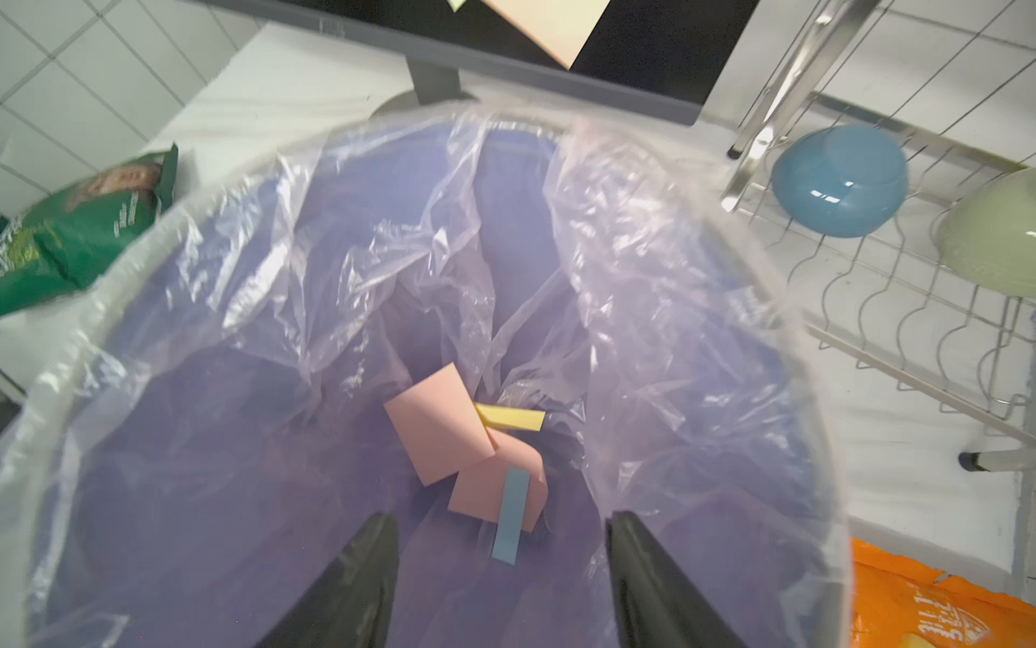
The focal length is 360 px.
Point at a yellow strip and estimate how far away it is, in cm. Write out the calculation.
Pixel: (513, 417)
Opposite edges: (479, 415), (542, 423)
Apparent size = sqrt((542 - 479)**2 + (423 - 415)**2) = 64 px
Physical size ~ 5.0 cm
Depth = focal length * physical size / apparent size = 360 * 5.0 / 64 = 28.1 cm
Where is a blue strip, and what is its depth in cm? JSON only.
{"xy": [511, 516], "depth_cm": 27.5}
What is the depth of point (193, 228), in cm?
14.4
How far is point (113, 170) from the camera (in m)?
0.460
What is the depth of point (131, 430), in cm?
13.3
